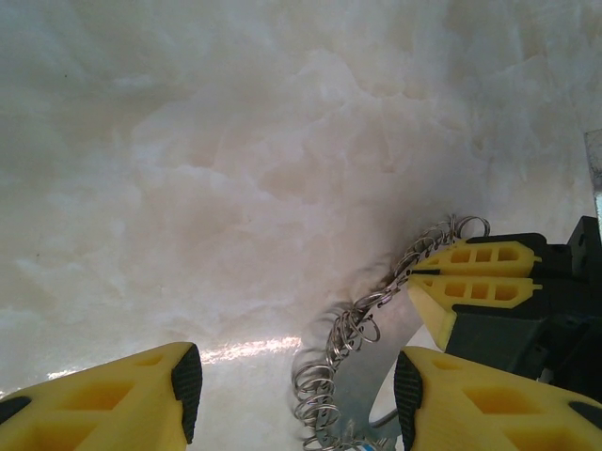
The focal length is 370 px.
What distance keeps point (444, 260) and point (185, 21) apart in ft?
0.566

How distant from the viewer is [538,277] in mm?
180

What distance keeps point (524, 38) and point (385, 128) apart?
0.480ft

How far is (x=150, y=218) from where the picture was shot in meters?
0.151

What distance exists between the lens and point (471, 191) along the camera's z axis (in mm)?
260

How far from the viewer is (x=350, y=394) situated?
0.234 m

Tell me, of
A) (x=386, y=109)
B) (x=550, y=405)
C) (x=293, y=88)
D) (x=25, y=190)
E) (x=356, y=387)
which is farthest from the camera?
(x=356, y=387)

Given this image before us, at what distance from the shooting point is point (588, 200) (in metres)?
0.365

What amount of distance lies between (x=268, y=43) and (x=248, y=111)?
0.102 feet

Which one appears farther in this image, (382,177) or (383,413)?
(383,413)

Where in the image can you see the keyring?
(343, 343)

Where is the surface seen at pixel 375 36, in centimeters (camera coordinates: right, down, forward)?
(4.2, -10.0, 19.2)

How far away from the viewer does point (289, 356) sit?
0.664 ft

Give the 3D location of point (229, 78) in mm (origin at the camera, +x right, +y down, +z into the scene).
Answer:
(-28, -64, 156)

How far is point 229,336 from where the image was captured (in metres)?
0.180

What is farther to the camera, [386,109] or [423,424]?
[386,109]

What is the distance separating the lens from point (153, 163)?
14.7cm

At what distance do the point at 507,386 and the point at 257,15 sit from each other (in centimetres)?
16.0
